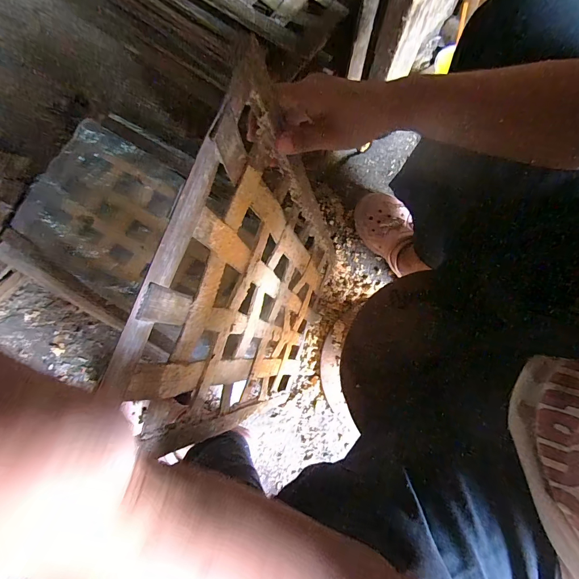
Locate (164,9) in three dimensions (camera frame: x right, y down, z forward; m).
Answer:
(-0.244, -0.548, 0.678)

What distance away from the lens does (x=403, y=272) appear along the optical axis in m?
0.673

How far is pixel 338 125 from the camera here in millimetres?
318

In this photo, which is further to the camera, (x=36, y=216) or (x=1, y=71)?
(x=1, y=71)

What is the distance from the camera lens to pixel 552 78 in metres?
0.299

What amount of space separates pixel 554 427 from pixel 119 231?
722 mm

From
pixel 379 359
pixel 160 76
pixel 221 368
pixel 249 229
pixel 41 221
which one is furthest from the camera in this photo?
pixel 160 76

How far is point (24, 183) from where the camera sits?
747 mm

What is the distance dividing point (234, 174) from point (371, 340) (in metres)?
0.297

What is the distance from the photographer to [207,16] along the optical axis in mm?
625

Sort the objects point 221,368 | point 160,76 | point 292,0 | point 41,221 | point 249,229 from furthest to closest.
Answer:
point 160,76 > point 41,221 > point 292,0 > point 221,368 > point 249,229

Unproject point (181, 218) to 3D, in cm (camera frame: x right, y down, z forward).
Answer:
(-7.2, -4.7, 23.3)

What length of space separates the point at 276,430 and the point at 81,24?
3.635 ft

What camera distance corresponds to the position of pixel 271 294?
1.551 ft

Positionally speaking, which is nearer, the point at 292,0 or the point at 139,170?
the point at 292,0

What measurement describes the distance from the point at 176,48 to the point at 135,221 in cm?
37.2

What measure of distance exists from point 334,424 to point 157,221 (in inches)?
21.46

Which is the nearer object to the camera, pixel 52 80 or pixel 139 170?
pixel 139 170

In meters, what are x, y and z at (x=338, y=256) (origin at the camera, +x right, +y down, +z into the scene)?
(0.108, -0.073, 0.765)

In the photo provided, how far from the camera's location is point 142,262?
26.99 inches

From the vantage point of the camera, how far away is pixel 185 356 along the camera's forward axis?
29.6cm

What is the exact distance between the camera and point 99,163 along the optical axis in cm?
72.1

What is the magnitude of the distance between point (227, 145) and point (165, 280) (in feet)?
0.355
